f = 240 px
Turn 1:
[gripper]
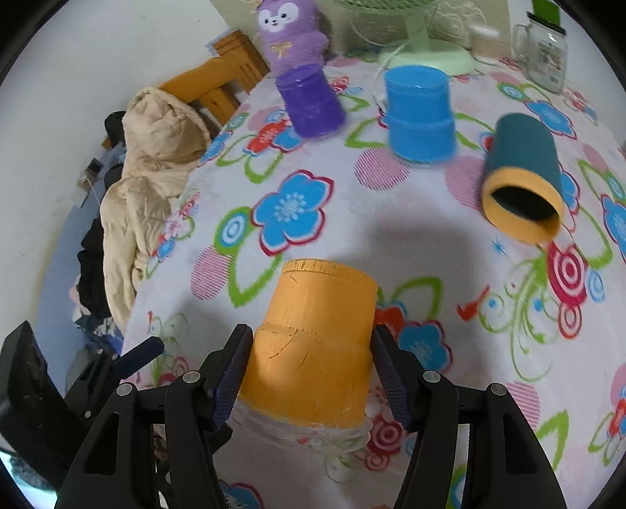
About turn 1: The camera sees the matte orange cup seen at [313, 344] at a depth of 9.1 cm.
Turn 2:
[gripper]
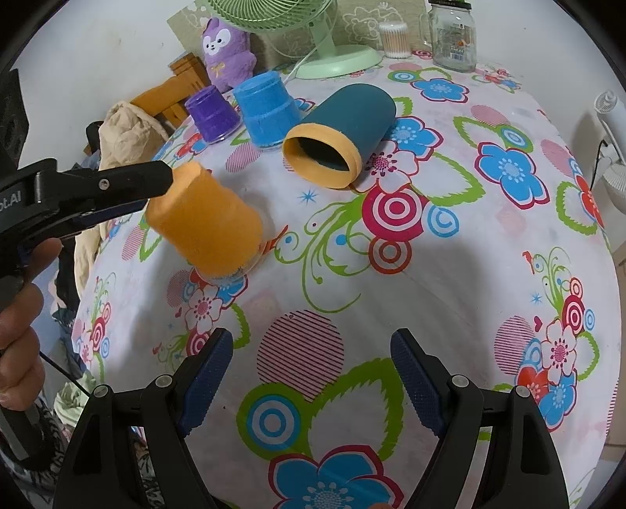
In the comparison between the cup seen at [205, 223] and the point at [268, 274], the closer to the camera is the cup seen at [205, 223].
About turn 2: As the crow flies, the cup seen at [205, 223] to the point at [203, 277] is 7.5 cm.
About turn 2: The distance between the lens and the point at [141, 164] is 8.7 cm.
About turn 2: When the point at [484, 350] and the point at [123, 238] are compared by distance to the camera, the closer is the point at [484, 350].
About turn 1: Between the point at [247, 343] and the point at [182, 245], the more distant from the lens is the point at [182, 245].
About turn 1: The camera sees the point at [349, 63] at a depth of 32.2 cm.
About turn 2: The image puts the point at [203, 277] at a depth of 19.8 cm.
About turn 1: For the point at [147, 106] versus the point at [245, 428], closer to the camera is the point at [245, 428].
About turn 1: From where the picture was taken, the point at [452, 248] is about 15.4 cm away.
